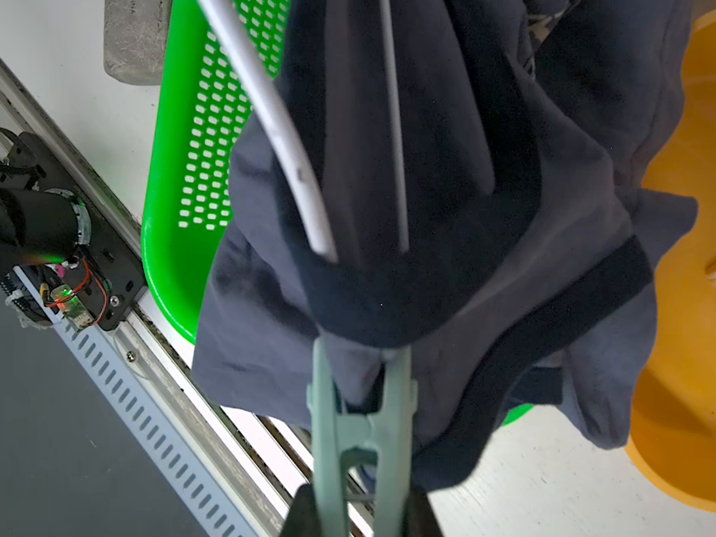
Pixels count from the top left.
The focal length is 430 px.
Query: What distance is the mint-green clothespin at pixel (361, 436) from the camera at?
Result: The camera is 82 mm from the mint-green clothespin at pixel (361, 436).
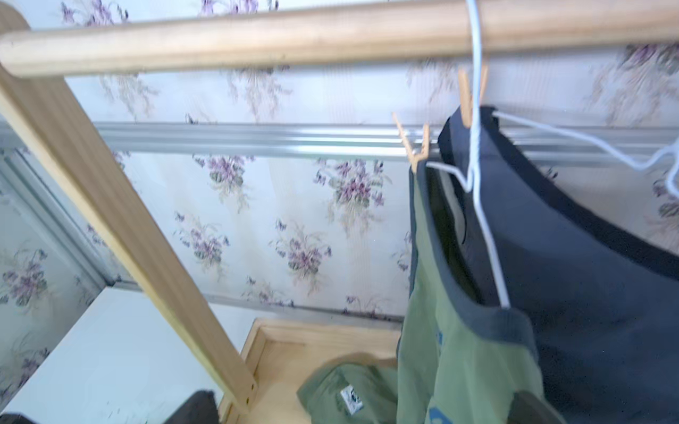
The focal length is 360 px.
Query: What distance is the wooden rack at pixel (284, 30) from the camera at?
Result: The camera is 196 mm from the wooden rack at pixel (284, 30).
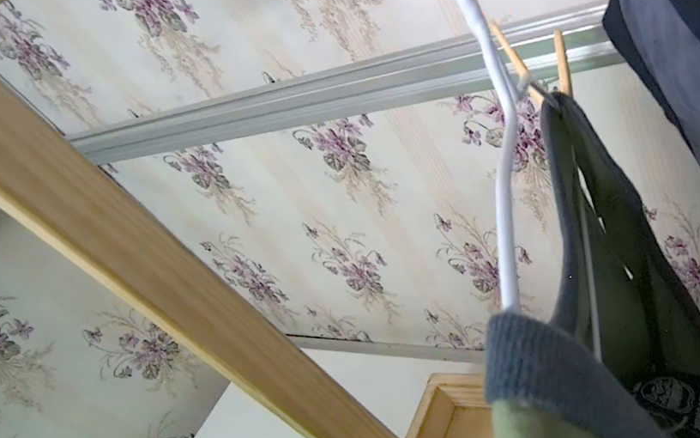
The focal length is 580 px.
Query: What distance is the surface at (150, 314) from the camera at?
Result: The camera is 451 mm from the surface at (150, 314).
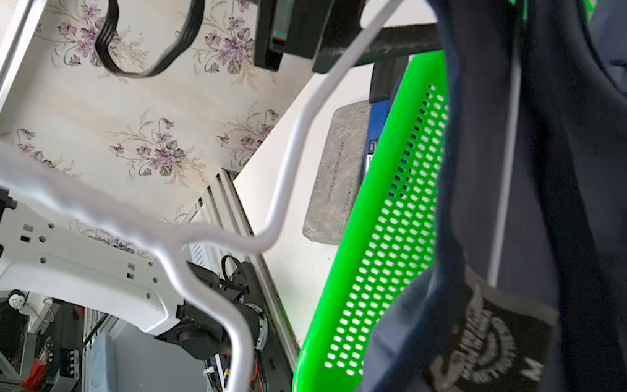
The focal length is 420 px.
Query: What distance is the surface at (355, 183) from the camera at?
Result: The camera is 480 mm from the surface at (355, 183).
